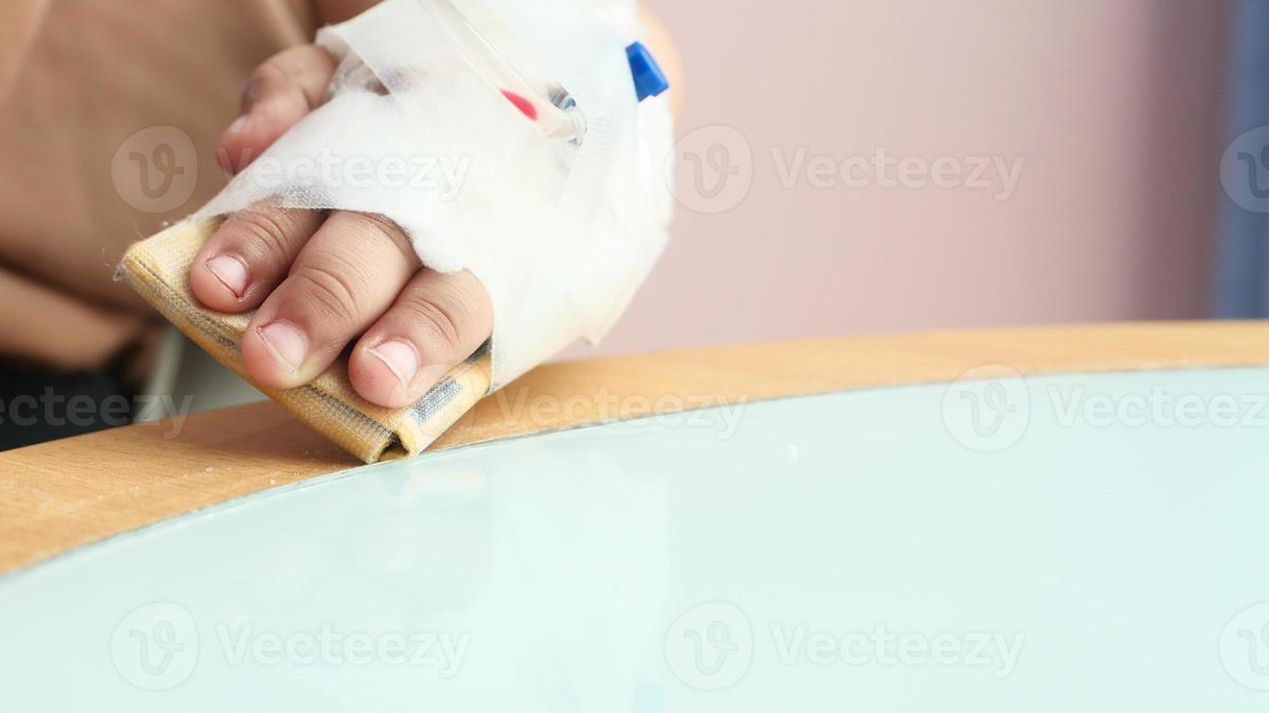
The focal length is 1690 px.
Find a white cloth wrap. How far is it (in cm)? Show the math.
Pixel: (491, 158)
Opposite edges: (331, 90), (665, 232)
Apparent size = sqrt((665 - 331)^2 + (232 - 90)^2) = 363 px
Real size: about 7.0 cm
Distance from the camera = focal length * real size / apparent size = 1690 * 7.0 / 363 = 32.6 cm
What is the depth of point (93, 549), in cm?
26.0
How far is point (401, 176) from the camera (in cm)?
31.4
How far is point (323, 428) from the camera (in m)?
0.300
